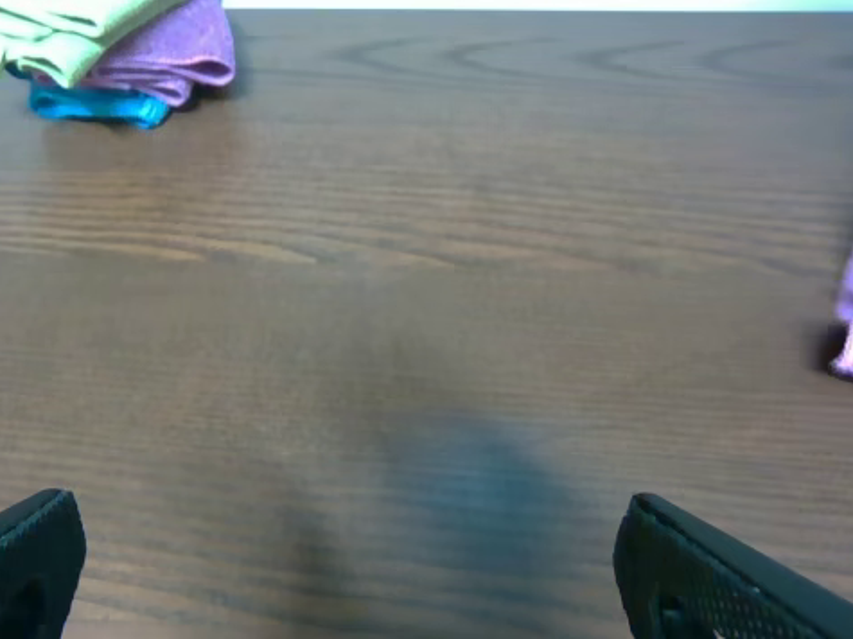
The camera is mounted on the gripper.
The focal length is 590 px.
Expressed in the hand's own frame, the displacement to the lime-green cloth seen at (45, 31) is 174 mm left, 74 mm up and 304 mm forward.
